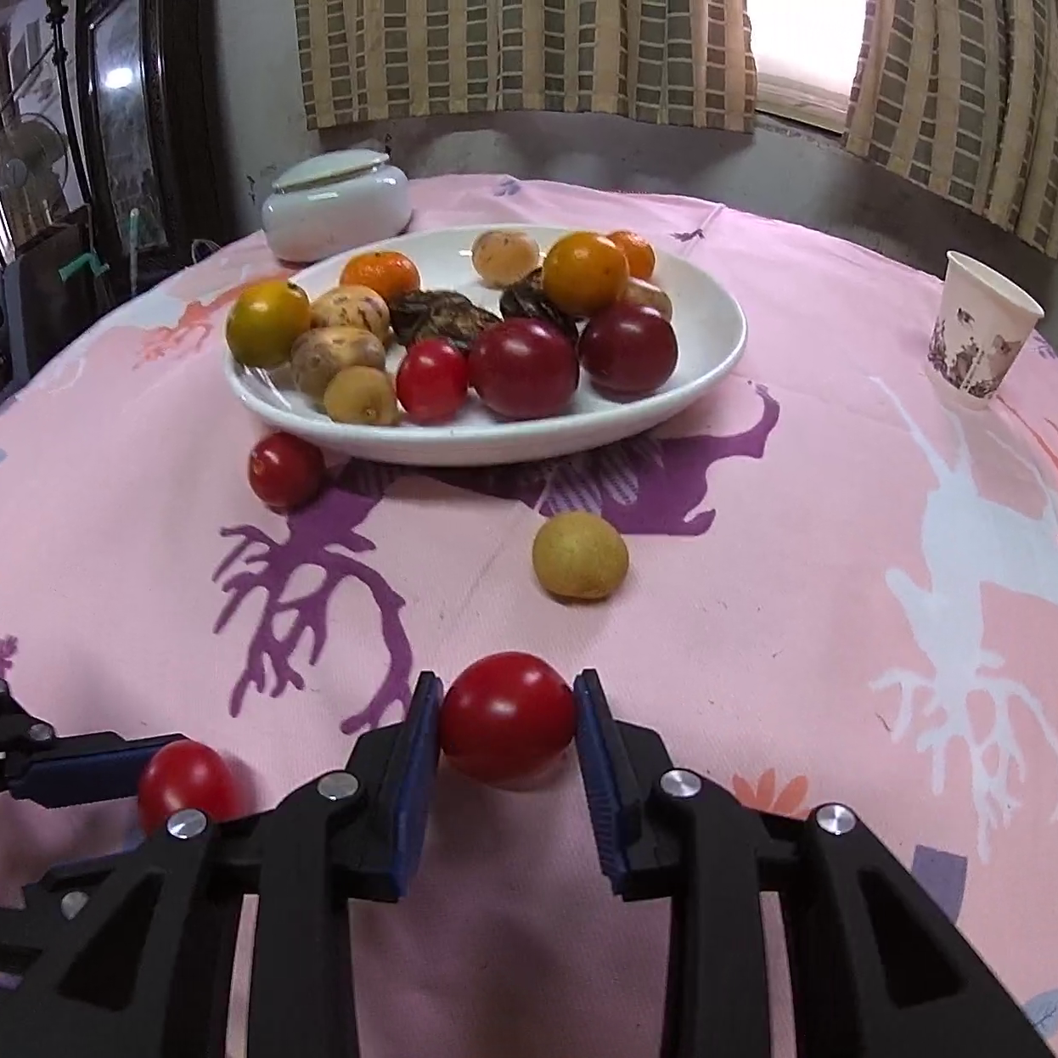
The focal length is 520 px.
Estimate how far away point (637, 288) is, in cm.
21.5
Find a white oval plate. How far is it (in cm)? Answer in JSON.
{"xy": [483, 447], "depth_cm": 15.7}
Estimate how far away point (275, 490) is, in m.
0.178
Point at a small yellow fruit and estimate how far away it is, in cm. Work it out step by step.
Pixel: (580, 557)
Edge pixels: (531, 557), (629, 557)
Size in pixels = 629 - 531 = 98 px
Actual size: about 2.8 cm
Depth = focal length * actual size / size in pixels = 520 * 2.8 / 98 = 14.9 cm
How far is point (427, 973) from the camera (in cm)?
9.2
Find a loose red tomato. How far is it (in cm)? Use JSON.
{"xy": [285, 469], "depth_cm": 17.7}
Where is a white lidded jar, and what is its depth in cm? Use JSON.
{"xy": [336, 208], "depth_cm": 33.9}
